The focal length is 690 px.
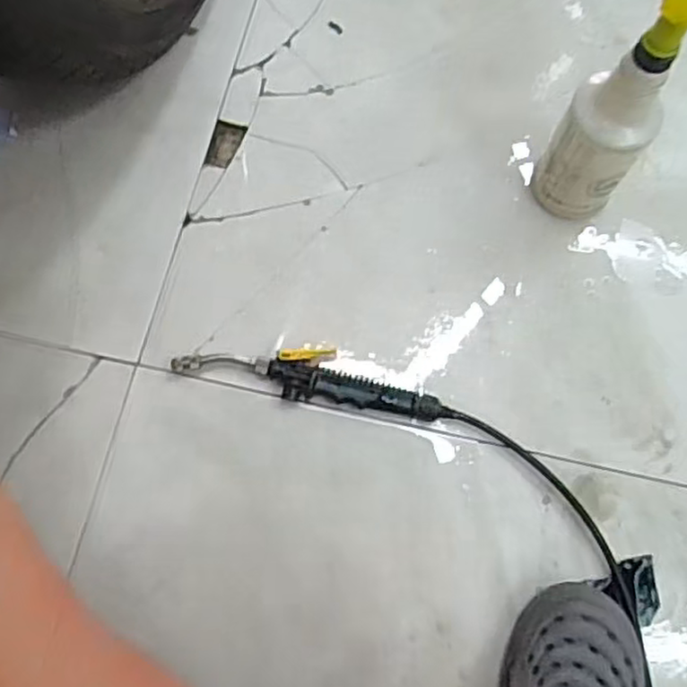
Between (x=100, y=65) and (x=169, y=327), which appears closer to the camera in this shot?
(x=100, y=65)

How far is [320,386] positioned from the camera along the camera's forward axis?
687 millimetres

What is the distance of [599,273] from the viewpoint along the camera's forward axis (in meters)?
0.732

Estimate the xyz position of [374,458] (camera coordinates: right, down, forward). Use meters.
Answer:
(0.031, 0.113, 0.681)

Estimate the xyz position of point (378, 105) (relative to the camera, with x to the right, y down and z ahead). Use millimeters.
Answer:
(41, -280, 791)

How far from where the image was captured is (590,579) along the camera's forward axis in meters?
0.650

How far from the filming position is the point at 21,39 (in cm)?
50.3

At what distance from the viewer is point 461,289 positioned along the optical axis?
2.388 ft

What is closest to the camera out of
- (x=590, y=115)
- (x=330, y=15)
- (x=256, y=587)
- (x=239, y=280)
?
(x=590, y=115)

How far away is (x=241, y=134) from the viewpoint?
0.782 meters

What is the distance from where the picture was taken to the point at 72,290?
734 millimetres

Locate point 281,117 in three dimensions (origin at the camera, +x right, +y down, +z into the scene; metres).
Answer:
(-0.072, -0.263, 0.786)

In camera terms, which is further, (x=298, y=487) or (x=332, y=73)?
(x=332, y=73)

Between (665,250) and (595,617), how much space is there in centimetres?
39.4

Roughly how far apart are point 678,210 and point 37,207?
75.6 cm

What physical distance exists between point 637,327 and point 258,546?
44.5cm

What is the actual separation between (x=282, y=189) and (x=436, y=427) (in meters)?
0.313

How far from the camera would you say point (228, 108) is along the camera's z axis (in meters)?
0.787

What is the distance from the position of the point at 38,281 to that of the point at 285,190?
0.911 feet

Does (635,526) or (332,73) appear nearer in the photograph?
(635,526)

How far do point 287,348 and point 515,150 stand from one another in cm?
34.5

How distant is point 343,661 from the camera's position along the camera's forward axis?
2.131 feet

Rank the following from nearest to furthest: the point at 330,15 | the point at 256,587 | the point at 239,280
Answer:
the point at 256,587 < the point at 239,280 < the point at 330,15
